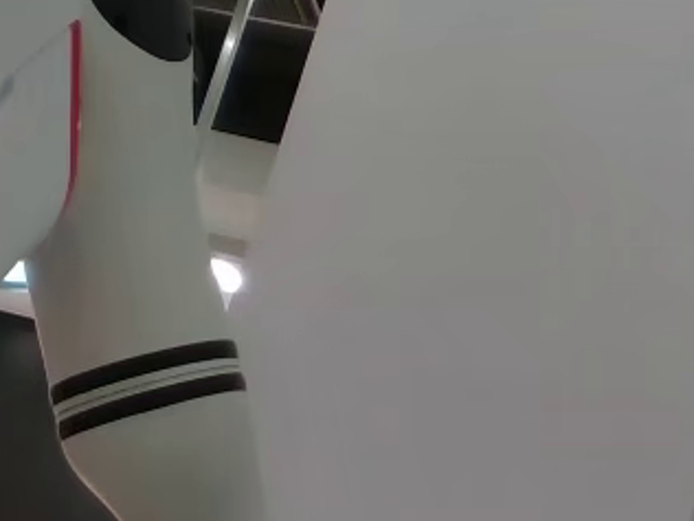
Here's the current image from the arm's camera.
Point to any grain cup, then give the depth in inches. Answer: I can't spot any grain cup.
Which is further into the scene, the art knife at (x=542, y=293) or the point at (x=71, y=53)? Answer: I can't spot any art knife.
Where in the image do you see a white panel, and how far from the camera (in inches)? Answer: (x=642, y=106), 32.5 in
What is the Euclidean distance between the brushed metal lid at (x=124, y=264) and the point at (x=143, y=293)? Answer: I can't spot any brushed metal lid.
